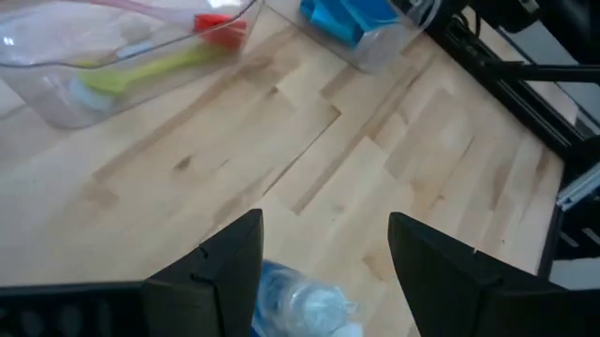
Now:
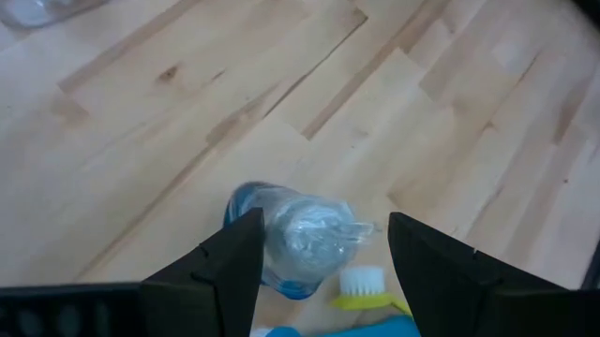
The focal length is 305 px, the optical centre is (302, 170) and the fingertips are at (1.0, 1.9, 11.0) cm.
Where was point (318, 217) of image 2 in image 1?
[322, 299]
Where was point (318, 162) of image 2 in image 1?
[305, 234]
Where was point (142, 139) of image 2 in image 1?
[161, 218]
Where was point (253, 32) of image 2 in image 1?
[252, 126]
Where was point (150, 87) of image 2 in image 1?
[169, 175]
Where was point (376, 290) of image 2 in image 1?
out of view
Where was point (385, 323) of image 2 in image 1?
out of view
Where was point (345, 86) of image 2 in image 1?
[326, 169]
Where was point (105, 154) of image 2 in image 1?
[130, 233]
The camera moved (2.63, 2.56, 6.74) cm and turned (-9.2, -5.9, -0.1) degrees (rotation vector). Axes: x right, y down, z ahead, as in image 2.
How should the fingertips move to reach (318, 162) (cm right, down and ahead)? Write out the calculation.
Match in image 1: (305, 234)
Lens distortion: small
Without the rotation = (305, 234) rotated by (9.2, 5.9, 0.1) degrees = (336, 184)
Parallax in y = 184 - 162 = 22 px
Pixels from centre = 184 - 170 = 14 px
Depth = (focal length × move down - pixels from centre × move ahead) / parallax = (305 × 2.56 - 14 × 6.74) / 22 = (780.8 - 94.36) / 22 = 686.44 / 22 = 31.2 cm
Right of the camera = (x - centre x) × depth / focal length = (318 - 302) × 31.2 / 305 = 1.6 cm
Down from the camera = (y - centre y) × depth / focal length = (162 - 170) × 31.2 / 305 = -0.8 cm
Offset = (right, down, depth) - fingertips = (1.6, -0.8, 31.2) - (1.0, 1.9, 11.0) = (0.6, -2.7, 20.2) cm
Between the fingers? no
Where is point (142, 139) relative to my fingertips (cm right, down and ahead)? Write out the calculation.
Match in image 1: (161, 218)
Lens distortion: small
Without the rotation = (161, 218) rotated by (9.2, 5.9, 0.1) degrees = (199, 167)
Parallax in x = 199 - 142 = 57 px
Pixels from centre = 199 - 302 = -103 px
Depth = (focal length × move right - pixels from centre × move ahead) / parallax = (305 × 2.63 - (-103) × 6.74) / 57 = (802.15 - (-694.22)) / 57 = 1496.37 / 57 = 26.3 cm
Right of the camera ≈ -14.0 cm
Down from the camera ≈ -2.7 cm
Offset = (right, down, depth) - fingertips = (-14.0, -2.7, 26.3) - (1.0, 1.9, 11.0) = (-15.0, -4.6, 15.3) cm
Between the fingers? no
